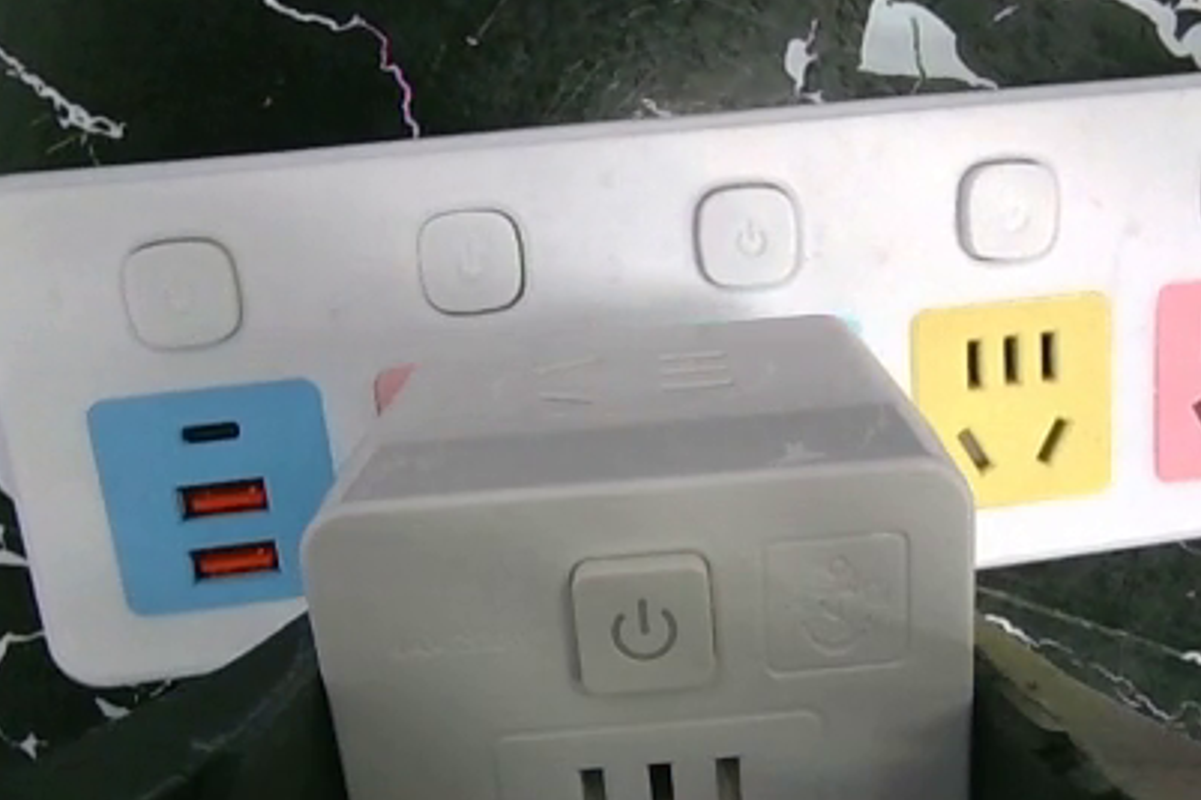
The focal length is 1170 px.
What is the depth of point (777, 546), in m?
0.101
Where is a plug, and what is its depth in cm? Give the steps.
Location: (642, 573)
Edges: (329, 699), (971, 648)
Size in the image = √((971 − 329)² + (699 − 648)²) = 644 px
True size ≈ 5.8 cm
Depth = focal length × true size / size in the image = 1170 × 5.8 / 644 = 10.5 cm
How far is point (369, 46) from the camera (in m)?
0.193
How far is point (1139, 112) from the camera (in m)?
0.183
